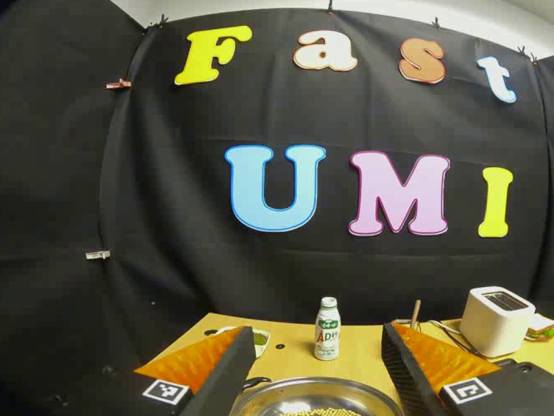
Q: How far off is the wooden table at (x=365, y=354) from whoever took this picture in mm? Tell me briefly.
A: Approximately 585 mm.
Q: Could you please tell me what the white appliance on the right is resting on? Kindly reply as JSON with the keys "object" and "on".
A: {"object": "white appliance", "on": "wooden table"}
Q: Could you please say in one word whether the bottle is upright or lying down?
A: Upright.
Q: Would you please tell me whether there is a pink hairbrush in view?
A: No, there isn't.
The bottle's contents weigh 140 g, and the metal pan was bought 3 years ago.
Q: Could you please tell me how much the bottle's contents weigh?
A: The bottle's contents weigh 140 g.
